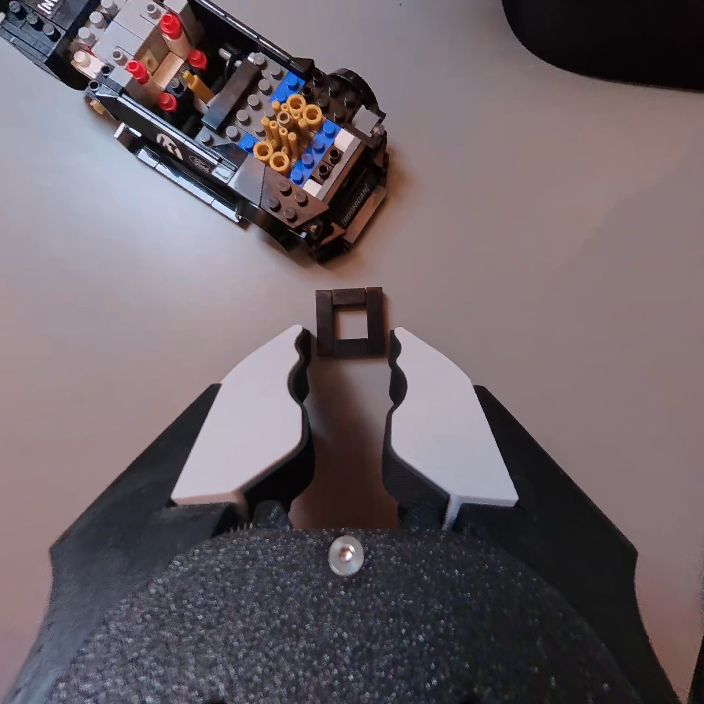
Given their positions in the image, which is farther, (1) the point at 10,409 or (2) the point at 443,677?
(1) the point at 10,409

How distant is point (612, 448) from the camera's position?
148mm

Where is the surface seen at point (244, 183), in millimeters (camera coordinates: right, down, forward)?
(-44, -69, 121)

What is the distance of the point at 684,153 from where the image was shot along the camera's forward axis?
153 millimetres

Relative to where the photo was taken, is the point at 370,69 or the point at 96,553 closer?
the point at 96,553

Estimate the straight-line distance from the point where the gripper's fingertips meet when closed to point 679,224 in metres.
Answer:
0.179

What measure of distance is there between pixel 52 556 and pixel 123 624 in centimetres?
15.6

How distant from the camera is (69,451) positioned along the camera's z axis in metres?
0.142

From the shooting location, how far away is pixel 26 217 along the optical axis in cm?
14.4

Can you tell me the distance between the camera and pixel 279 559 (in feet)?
0.158

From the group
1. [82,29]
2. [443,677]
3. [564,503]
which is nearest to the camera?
[443,677]

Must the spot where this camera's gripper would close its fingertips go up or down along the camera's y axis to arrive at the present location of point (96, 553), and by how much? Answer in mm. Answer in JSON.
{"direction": "down", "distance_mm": 45}

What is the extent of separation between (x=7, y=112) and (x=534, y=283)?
27.5 centimetres

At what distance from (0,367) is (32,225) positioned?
0.071m

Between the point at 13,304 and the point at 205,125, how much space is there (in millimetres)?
126

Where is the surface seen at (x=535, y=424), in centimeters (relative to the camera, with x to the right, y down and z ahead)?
(9.2, 3.6, 14.8)

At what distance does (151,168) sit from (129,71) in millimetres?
36

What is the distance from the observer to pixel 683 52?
141 mm

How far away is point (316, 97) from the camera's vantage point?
0.127 m

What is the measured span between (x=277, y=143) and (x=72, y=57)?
9.7 centimetres

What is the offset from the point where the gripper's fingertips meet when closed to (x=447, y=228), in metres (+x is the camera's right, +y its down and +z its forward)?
(0.050, -0.053, 0.006)

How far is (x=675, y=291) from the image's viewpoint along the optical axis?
151 mm

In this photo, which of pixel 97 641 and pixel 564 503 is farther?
pixel 564 503

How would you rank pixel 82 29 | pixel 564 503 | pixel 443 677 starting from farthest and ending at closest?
pixel 82 29 > pixel 564 503 > pixel 443 677

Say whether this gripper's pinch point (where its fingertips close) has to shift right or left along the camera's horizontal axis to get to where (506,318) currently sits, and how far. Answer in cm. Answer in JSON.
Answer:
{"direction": "right", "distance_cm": 8.0}

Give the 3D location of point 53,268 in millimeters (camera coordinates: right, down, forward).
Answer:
(-146, -41, 144)

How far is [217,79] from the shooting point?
0.473ft
